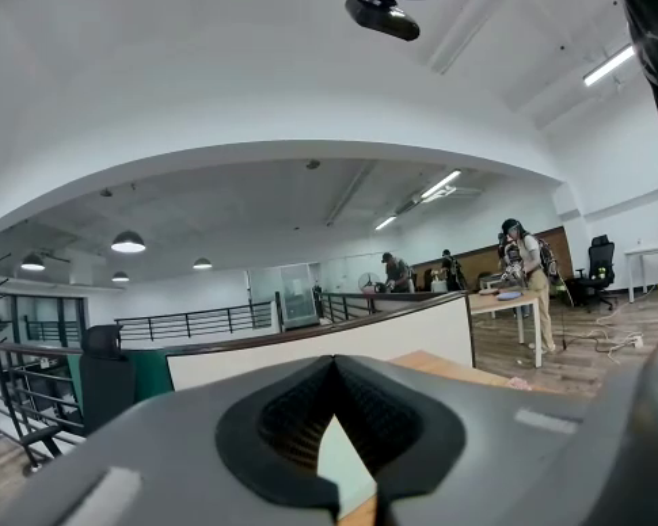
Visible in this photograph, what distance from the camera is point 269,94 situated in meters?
1.19

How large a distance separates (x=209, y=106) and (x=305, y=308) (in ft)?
16.92

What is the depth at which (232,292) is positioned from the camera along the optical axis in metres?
5.36

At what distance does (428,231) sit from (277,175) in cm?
378.4

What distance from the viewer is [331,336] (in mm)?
1015

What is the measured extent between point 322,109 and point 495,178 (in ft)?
15.09

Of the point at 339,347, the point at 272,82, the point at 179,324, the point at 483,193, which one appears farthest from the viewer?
the point at 179,324

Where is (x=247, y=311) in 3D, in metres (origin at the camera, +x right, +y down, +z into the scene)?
(-2.305, 1.365, 5.537)

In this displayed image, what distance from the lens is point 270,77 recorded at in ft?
3.97

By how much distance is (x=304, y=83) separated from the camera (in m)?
1.27

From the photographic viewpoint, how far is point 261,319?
18.309ft

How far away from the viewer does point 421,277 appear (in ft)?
16.24

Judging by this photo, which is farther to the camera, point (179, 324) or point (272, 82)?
point (179, 324)

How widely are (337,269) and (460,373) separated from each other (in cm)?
486.7

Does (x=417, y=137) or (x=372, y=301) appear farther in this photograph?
(x=372, y=301)

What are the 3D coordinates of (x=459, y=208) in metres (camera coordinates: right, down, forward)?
(3.179, -1.346, 4.375)

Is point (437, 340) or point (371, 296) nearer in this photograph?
point (437, 340)

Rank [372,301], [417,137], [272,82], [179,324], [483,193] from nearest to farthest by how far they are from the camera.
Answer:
1. [272,82]
2. [417,137]
3. [372,301]
4. [483,193]
5. [179,324]

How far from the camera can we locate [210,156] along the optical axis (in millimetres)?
1137

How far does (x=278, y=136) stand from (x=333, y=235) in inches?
176.99

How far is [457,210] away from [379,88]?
13.218ft

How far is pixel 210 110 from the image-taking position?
1.07 m

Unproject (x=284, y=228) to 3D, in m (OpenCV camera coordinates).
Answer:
(-1.225, -0.944, 5.481)
